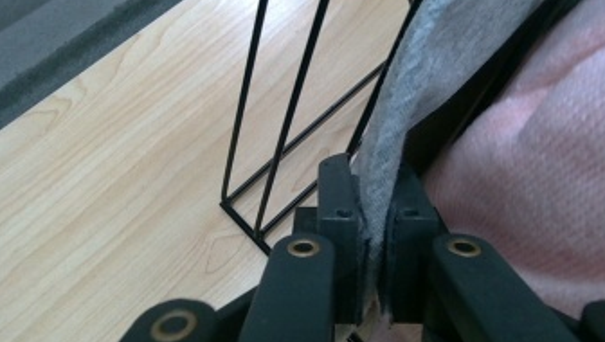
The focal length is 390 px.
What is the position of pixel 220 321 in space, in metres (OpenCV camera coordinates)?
(-0.013, 0.024, 0.062)

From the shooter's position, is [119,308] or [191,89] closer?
[119,308]

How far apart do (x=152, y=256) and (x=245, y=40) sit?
17.0cm

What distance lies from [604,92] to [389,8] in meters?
0.257

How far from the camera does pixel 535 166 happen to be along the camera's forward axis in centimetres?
8.3

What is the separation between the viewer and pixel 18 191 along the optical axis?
25.9cm

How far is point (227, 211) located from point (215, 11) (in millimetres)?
175

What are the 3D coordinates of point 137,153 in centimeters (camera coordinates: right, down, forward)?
(-10.9, -1.1, 26.4)

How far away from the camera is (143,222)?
0.793 ft

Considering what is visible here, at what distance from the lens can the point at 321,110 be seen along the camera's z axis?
0.264 m

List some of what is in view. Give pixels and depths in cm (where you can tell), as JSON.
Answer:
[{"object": "table", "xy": [74, 182], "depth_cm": 25.8}, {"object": "pink knitted cloth", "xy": [587, 182], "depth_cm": 7.4}, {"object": "grey fabric cloth", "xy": [469, 47]}, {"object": "black wire rack", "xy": [287, 128]}]

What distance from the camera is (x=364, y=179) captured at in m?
0.087

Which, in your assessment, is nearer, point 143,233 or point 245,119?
point 143,233

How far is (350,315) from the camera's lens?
82mm

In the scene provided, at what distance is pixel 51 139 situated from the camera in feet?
0.903

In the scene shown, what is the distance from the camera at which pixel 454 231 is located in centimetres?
9.5

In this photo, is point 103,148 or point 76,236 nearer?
point 76,236

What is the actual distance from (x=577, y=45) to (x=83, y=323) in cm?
25.1
